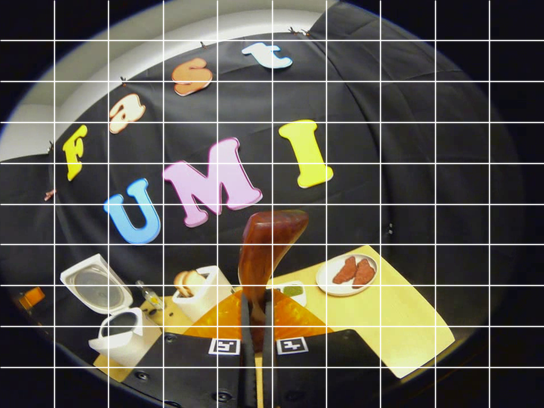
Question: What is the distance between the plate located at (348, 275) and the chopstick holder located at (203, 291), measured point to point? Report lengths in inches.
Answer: Approximately 17.5 inches.

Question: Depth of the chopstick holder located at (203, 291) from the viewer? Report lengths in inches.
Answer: Approximately 17.9 inches.

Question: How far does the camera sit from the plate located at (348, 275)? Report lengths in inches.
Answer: Approximately 19.2 inches.

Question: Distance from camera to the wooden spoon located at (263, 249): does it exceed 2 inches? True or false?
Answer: True.

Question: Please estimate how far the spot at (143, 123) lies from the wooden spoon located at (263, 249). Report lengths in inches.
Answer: Approximately 36.4 inches.

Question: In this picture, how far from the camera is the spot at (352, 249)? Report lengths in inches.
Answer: Approximately 31.4 inches.

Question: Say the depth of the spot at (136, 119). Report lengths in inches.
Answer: Approximately 24.2 inches.

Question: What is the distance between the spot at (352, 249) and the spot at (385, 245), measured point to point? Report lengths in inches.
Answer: Approximately 9.0 inches.

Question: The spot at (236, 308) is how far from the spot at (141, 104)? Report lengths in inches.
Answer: Approximately 40.8 inches.

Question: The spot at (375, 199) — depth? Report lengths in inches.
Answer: Approximately 30.5 inches.

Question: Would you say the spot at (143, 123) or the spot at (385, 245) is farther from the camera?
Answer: The spot at (385, 245).

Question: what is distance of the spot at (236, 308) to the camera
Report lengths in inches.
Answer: Approximately 3.9 inches.

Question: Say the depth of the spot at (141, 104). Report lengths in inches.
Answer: Approximately 23.7 inches.

